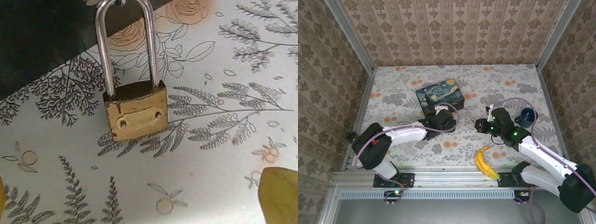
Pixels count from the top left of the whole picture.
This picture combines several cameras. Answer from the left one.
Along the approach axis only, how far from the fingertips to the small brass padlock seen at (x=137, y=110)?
4.2 centimeters
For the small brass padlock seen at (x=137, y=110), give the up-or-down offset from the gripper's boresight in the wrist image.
up 0.3 centimeters
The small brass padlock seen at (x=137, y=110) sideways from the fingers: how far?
right 0.3 centimeters
